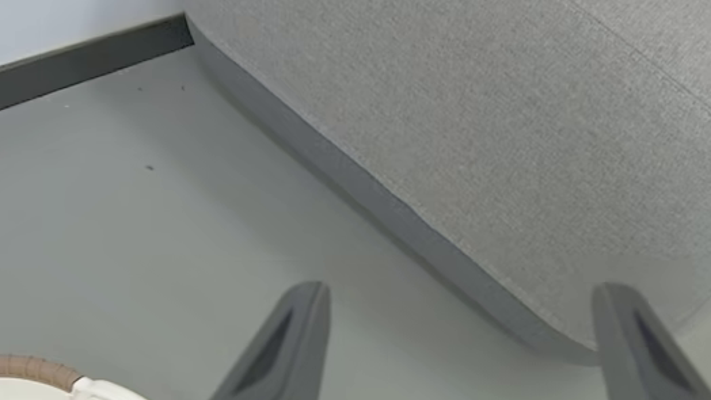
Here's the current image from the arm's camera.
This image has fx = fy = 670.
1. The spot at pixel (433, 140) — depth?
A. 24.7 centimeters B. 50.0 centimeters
B
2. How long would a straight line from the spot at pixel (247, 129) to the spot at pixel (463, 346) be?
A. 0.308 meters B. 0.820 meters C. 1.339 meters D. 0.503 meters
A
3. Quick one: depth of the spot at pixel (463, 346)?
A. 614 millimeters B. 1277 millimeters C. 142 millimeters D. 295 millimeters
A
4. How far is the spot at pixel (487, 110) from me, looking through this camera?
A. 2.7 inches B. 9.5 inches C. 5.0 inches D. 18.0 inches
D
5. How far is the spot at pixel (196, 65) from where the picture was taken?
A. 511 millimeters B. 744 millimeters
B
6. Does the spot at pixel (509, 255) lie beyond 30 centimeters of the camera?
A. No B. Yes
B
